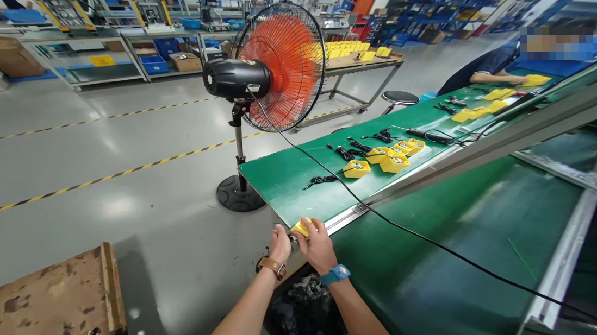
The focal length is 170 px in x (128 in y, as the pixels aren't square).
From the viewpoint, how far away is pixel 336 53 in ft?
5.614

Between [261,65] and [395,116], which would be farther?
[395,116]

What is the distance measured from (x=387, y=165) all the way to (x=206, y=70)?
0.795 meters

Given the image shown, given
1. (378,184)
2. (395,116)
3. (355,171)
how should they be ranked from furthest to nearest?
(395,116) > (378,184) > (355,171)

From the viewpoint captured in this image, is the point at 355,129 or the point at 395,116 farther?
the point at 395,116

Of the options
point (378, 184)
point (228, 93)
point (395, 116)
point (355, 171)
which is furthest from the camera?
point (395, 116)

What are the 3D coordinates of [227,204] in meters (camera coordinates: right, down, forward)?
(-0.550, 0.376, 1.234)

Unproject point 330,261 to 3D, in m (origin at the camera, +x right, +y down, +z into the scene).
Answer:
(0.068, 0.285, 0.413)

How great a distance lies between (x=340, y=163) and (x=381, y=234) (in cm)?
35.2

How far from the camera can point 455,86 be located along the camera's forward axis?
2.020 m

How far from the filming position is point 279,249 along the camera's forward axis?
1.338 ft

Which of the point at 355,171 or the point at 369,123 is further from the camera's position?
the point at 369,123

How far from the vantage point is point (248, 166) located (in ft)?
2.129

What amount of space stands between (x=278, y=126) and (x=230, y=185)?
0.962 metres

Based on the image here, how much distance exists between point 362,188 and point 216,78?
27.70 inches

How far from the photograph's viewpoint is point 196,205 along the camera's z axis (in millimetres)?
1225

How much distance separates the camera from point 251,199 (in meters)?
1.287

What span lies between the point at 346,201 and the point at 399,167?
0.968 feet

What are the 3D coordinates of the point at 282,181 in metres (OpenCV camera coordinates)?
(-0.065, 0.071, 0.638)

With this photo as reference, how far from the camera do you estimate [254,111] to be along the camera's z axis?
2.225ft

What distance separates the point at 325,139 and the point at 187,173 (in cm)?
133.8

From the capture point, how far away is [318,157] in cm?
75.3

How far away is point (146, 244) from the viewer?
3.075ft
